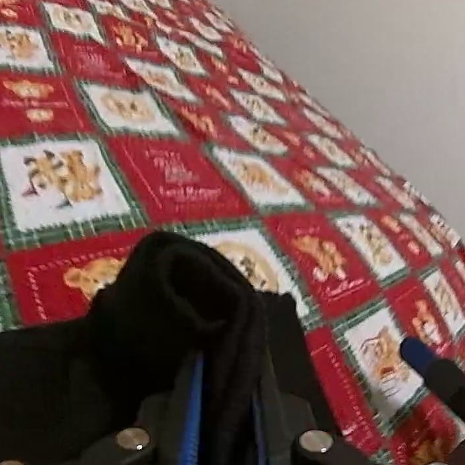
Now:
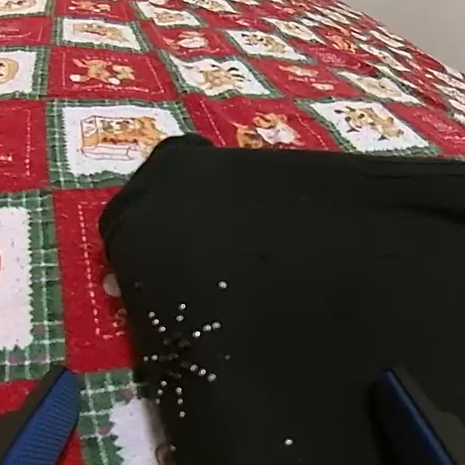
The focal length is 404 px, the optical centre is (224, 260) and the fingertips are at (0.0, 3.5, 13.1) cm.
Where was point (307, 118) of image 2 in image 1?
out of view
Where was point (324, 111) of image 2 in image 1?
[10, 161]
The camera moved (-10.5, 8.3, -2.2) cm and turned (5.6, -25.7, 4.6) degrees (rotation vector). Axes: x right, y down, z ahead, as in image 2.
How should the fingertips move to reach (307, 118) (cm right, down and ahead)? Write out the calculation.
Same point in image 1: out of view, so can't triangulate
Depth by eye ≈ 27.9 cm
Right of the camera ≈ 6.1 cm
Down from the camera ≈ -10.4 cm
Offset = (right, down, depth) − fingertips = (6.1, -10.4, 27.9) − (0.0, 3.5, 13.1) = (6.1, -13.9, 14.8) cm
Between the fingers? no
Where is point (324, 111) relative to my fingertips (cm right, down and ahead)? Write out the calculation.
Same point in image 1: (10, 161)
Lens distortion: too large to triangulate
Depth by eye ≈ 29.1 cm
Right of the camera ≈ 7.7 cm
Down from the camera ≈ -11.5 cm
Offset = (right, down, depth) − fingertips = (7.7, -11.5, 29.1) − (0.0, 3.5, 13.1) = (7.7, -15.0, 16.0) cm
Between the fingers? no
